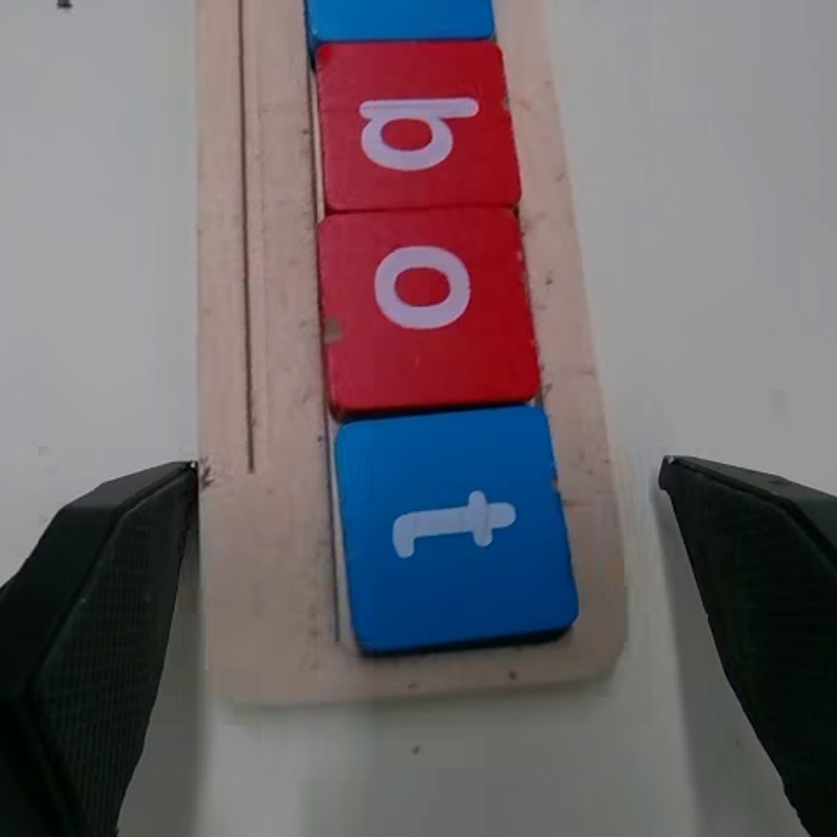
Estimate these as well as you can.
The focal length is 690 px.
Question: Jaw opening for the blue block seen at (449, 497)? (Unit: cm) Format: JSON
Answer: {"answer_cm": 3.0}

